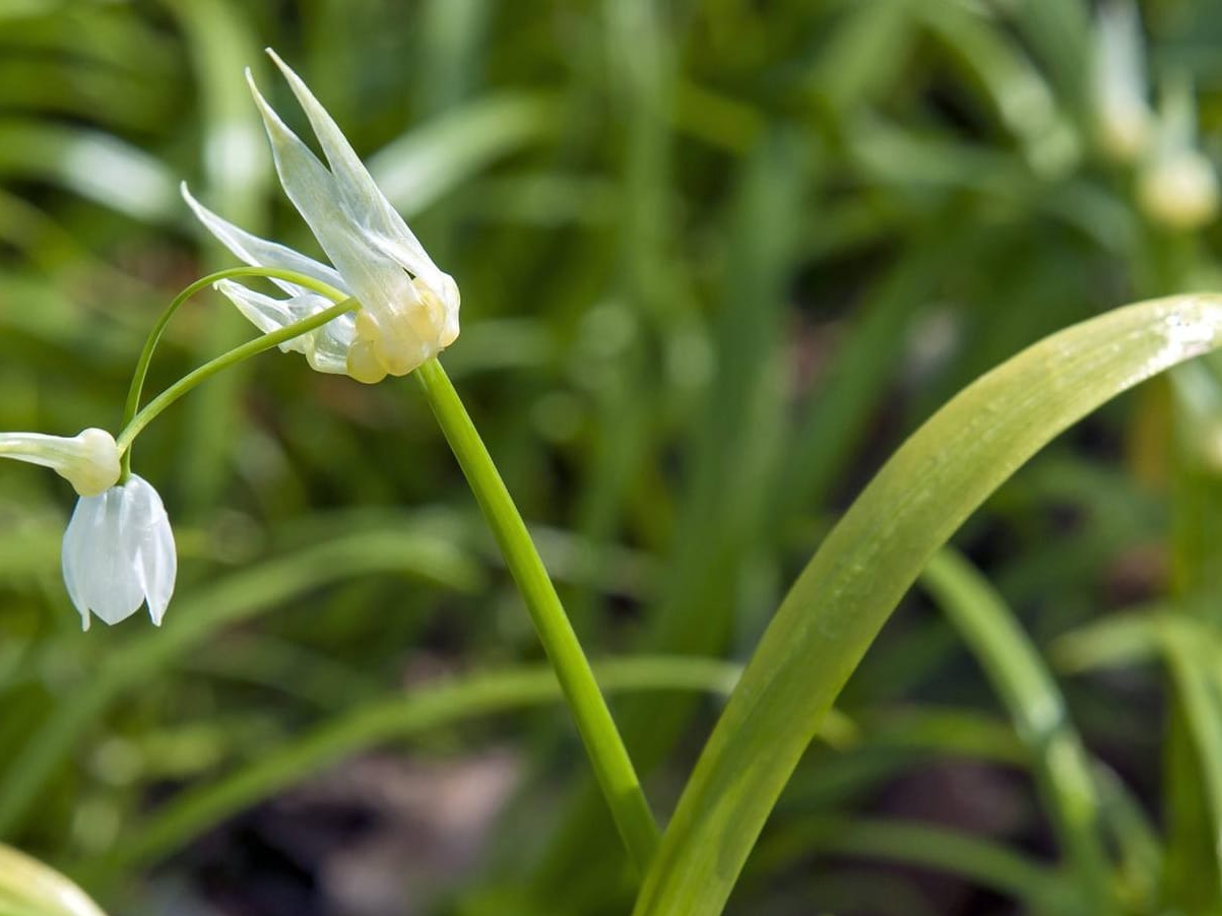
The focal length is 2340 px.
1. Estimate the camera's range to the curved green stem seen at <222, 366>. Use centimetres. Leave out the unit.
17
